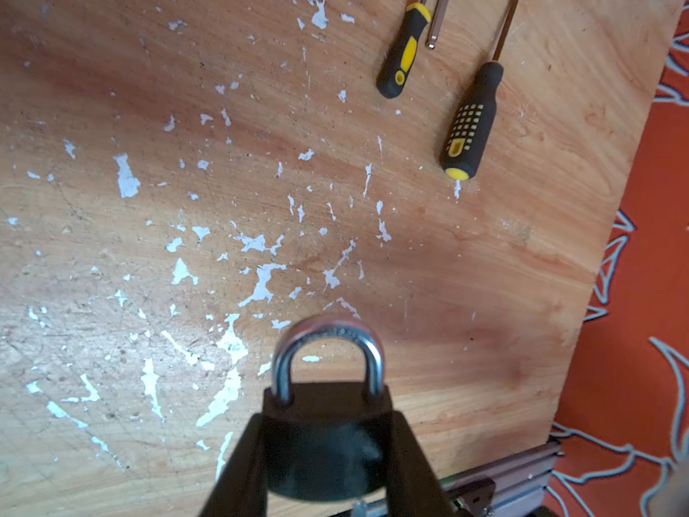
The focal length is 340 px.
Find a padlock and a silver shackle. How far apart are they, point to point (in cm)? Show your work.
Padlock: pixel (323, 421), depth: about 7.9 cm
Silver shackle: pixel (323, 326), depth: about 7.5 cm
Gap across the image: about 2.2 cm
Depth gap = 7.9 - 7.5 = 0.4 cm
Distance = sqrt(gap across the image^2 + depth gap^2) = sqrt(2.2^2 + 0.4^2) = 2.2 cm
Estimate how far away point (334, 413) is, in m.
0.082
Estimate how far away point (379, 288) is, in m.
0.277
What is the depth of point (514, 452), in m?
0.480
